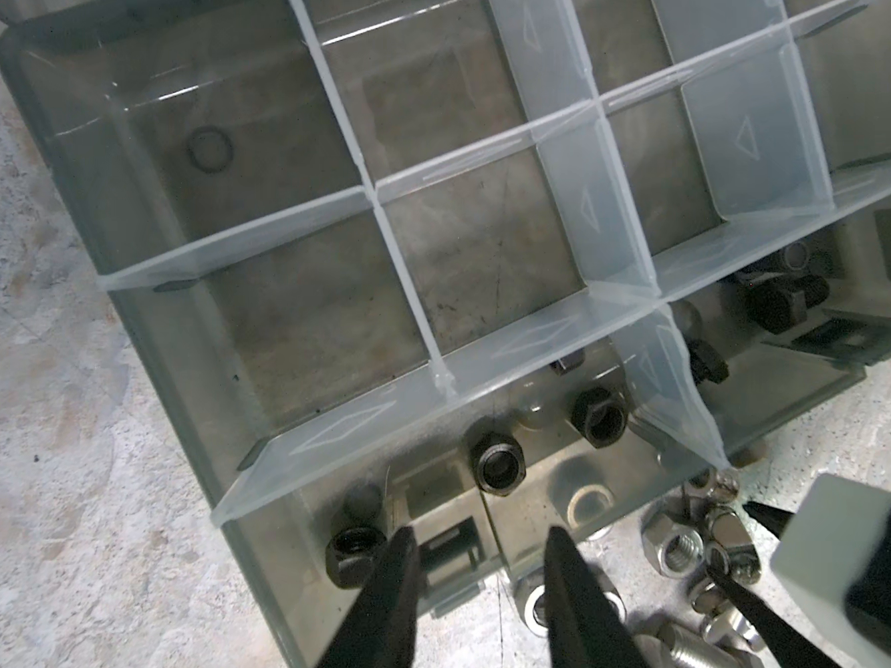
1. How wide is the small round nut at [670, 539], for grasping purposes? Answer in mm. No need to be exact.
28mm
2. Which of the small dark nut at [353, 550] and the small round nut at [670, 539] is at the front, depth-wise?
The small dark nut
